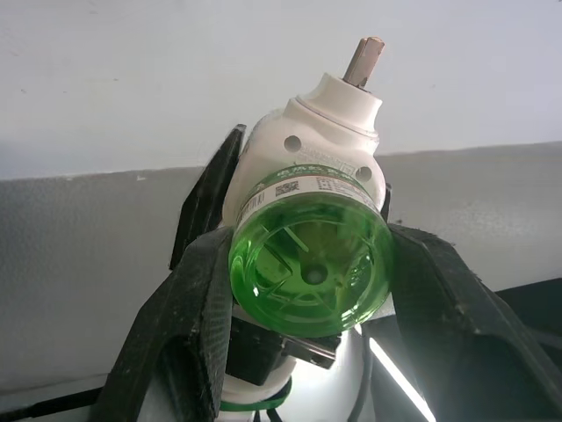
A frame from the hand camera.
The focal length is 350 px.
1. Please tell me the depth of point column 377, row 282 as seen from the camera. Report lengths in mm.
Maybe 90 millimetres.
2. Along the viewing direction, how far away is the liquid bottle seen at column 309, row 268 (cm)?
Maybe 9.1 centimetres.
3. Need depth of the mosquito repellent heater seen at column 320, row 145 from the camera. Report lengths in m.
Its depth is about 0.106 metres.
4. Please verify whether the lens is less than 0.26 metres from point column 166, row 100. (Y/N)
N.
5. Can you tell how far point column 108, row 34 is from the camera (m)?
About 0.292 metres.
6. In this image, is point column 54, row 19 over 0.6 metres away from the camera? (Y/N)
N.
